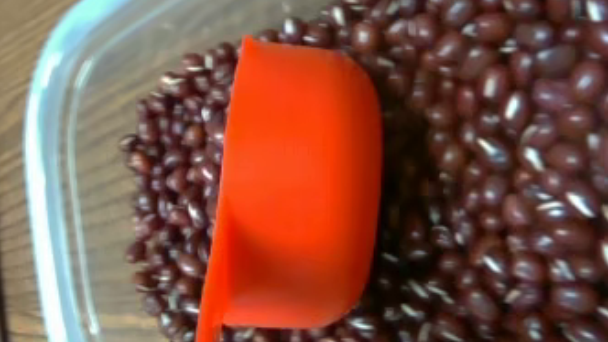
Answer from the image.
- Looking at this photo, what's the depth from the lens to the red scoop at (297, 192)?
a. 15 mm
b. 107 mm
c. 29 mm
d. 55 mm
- b.
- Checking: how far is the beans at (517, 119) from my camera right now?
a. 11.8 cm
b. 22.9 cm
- a.
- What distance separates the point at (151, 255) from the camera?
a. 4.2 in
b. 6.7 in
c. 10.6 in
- b.
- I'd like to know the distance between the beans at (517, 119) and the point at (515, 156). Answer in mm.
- 8 mm
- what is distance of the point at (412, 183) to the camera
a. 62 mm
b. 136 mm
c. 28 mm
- b.
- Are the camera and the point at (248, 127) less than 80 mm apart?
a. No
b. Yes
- a.
